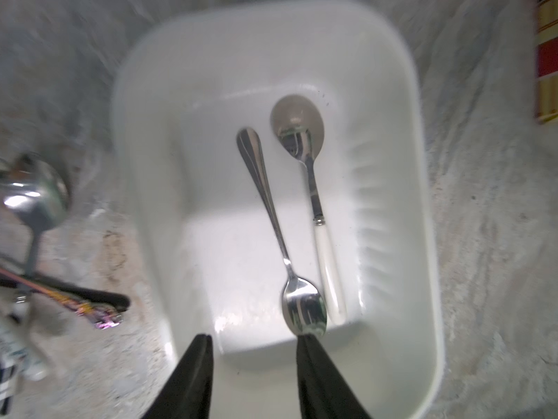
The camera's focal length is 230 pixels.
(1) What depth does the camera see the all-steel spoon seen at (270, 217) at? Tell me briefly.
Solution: Somewhere near 18.9 centimetres.
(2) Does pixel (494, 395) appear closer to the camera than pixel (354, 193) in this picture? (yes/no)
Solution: no
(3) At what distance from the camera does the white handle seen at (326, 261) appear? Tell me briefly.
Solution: Around 19.8 centimetres.
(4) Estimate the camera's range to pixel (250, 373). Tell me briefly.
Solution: Somewhere near 18.8 centimetres.
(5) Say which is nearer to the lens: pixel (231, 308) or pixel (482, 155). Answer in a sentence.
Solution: Pixel (231, 308) is closer to the camera.
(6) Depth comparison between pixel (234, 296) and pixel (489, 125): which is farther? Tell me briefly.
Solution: Looks like pixel (489, 125).
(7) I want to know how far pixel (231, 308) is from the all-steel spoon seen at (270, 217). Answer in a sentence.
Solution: It comes to 7.5 centimetres.
